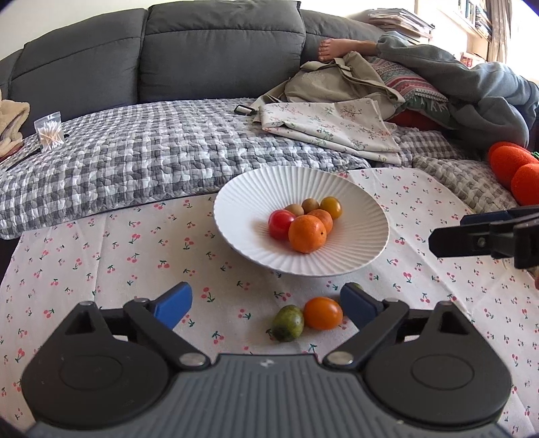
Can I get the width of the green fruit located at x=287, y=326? 0.027 m
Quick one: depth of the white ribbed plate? 0.322 m
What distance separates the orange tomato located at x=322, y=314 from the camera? 0.207 m
